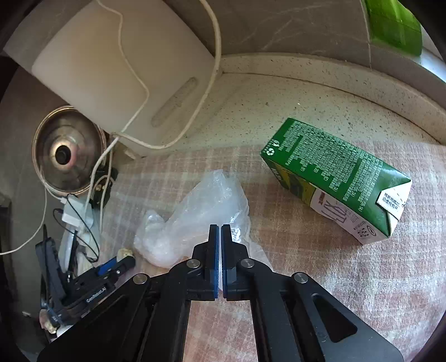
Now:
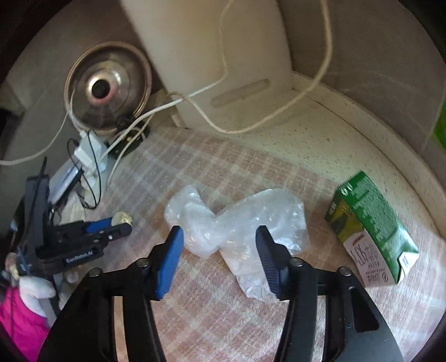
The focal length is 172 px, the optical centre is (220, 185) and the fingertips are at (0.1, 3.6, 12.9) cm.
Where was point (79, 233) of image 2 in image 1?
[92, 278]
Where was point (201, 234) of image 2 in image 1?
[157, 248]
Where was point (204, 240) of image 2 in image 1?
[161, 252]
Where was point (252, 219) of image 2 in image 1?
[197, 215]
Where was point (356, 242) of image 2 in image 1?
[323, 199]
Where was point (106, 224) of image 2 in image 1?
[112, 263]
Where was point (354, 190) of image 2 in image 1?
[282, 144]
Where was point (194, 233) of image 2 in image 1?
[151, 250]
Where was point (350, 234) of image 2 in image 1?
[312, 194]
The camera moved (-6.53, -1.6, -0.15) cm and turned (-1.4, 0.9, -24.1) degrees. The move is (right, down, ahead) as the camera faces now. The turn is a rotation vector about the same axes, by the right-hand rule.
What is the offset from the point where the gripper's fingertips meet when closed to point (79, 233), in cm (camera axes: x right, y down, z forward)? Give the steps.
In image 1: (92, 278)
Lens distortion: too large to triangulate
Depth ≈ 18.2 cm
Right of the camera ≈ -20.8 cm
Down from the camera ≈ 7.1 cm
Offset = (right, down, depth) − fingertips = (-20.8, 7.1, 18.2) − (0.1, 3.6, 12.9) = (-20.9, 3.5, 5.3) cm
Between the fingers? no
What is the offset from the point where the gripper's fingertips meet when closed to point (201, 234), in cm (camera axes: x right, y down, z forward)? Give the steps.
In image 1: (157, 248)
Lens distortion: too large to triangulate
Depth ≈ 16.3 cm
Right of the camera ≈ -1.8 cm
Down from the camera ≈ 4.8 cm
Offset = (right, down, depth) − fingertips = (-1.8, 4.8, 16.3) − (0.1, 3.6, 12.9) = (-1.9, 1.2, 3.4) cm
Between the fingers? no
